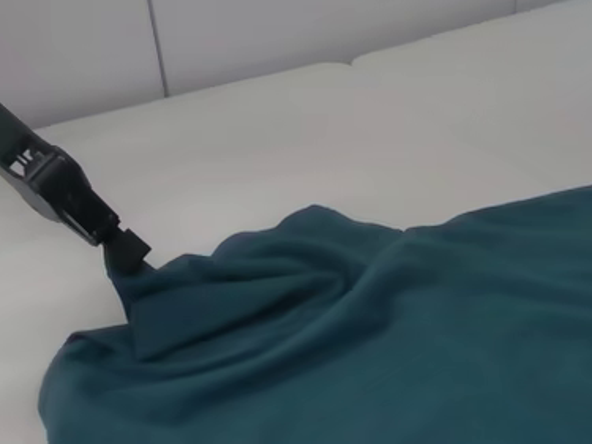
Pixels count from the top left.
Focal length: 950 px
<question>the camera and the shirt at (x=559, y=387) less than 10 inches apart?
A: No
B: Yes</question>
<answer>A</answer>
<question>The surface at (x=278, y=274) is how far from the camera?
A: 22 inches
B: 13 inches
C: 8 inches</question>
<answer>A</answer>
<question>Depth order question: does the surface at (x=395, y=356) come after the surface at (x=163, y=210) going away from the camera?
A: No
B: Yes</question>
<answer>A</answer>
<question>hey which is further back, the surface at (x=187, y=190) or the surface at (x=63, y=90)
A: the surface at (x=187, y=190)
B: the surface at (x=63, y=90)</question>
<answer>B</answer>
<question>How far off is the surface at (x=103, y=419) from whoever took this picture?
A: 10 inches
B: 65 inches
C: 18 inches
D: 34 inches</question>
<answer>C</answer>
